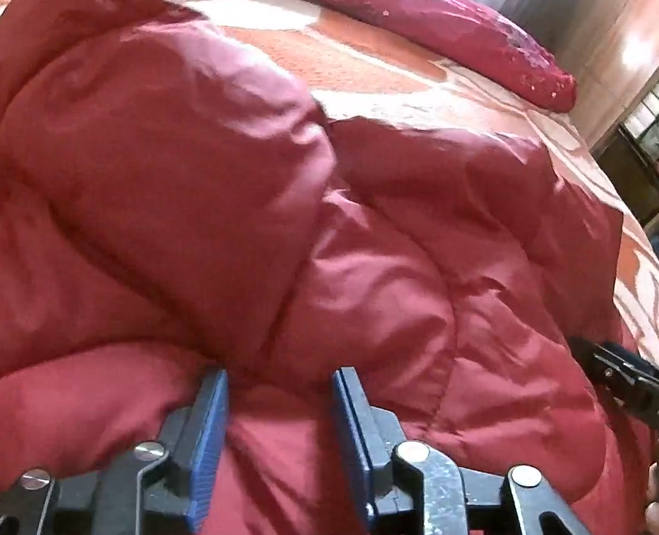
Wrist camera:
depth at the spot at pixel (500,164): 0.176 metres
depth at the spot at pixel (32,138): 0.091 metres
depth at the spot at pixel (212,151): 0.106 metres
depth at the spot at pixel (239,295): 0.112 metres
